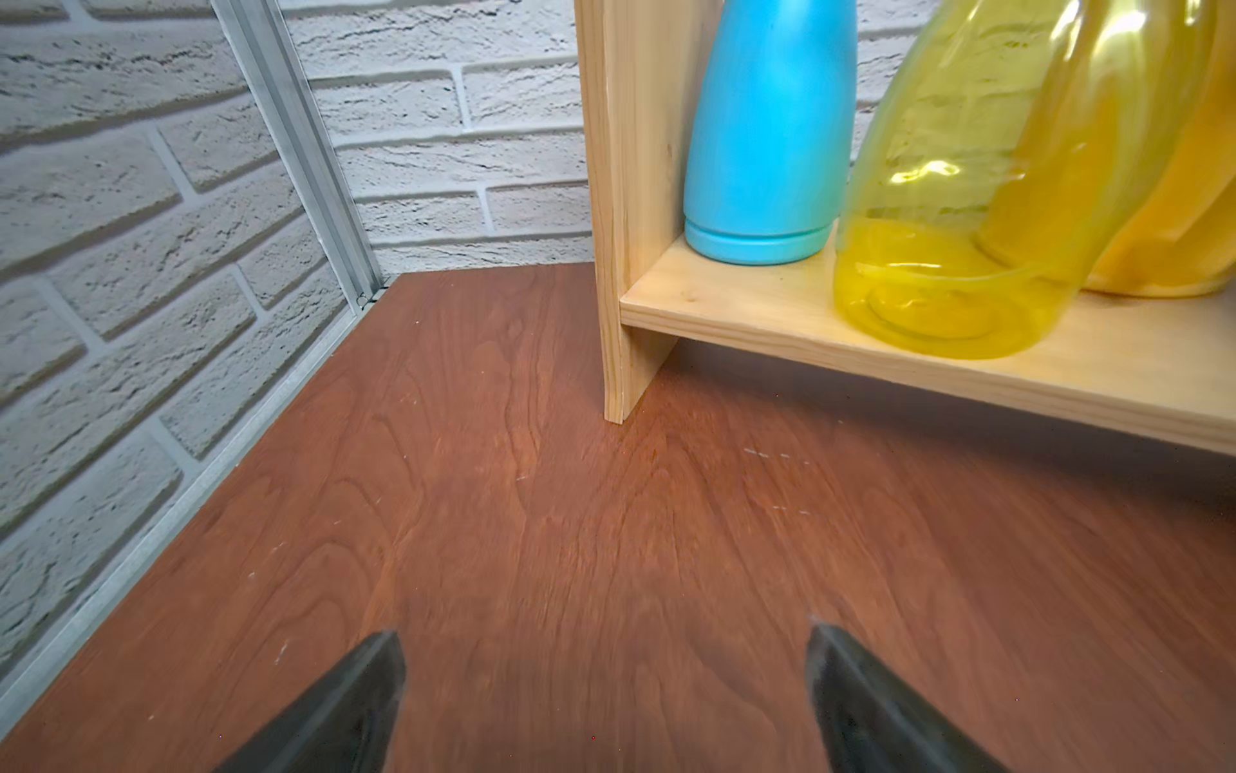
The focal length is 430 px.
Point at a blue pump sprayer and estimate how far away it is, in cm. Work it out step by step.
Pixel: (774, 114)
Opposite edges: (695, 120), (850, 137)
Apparent size = √((850 − 695)² + (137 − 120)²) = 156 px
Physical size ≈ 7.6 cm
Depth = focal length × physical size ÷ apparent size = 430 × 7.6 ÷ 156 = 20.9 cm
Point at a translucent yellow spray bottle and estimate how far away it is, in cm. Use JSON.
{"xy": [1019, 146], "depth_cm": 12.9}
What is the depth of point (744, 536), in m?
0.20
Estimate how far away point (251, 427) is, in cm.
35.8
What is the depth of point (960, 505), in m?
0.21
